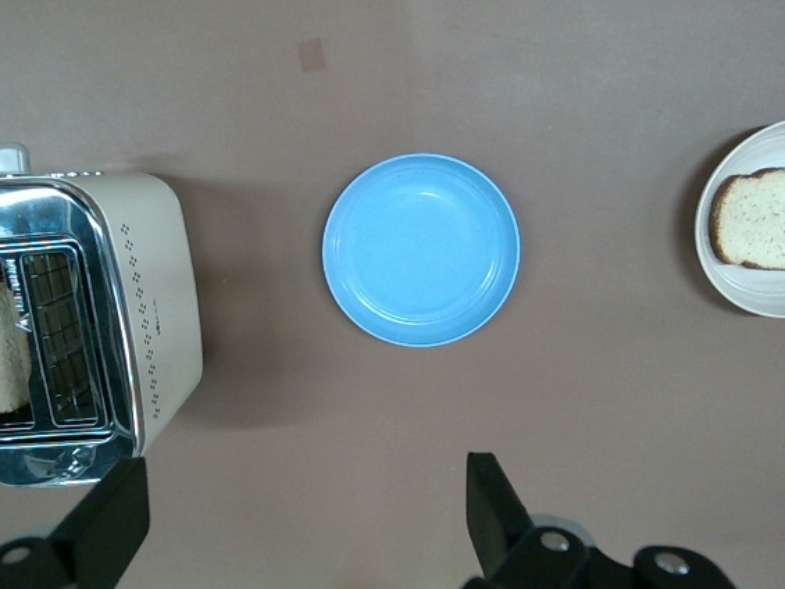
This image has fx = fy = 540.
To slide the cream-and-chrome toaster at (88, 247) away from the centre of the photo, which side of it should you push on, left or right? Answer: right
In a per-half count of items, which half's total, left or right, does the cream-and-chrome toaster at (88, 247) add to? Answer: left
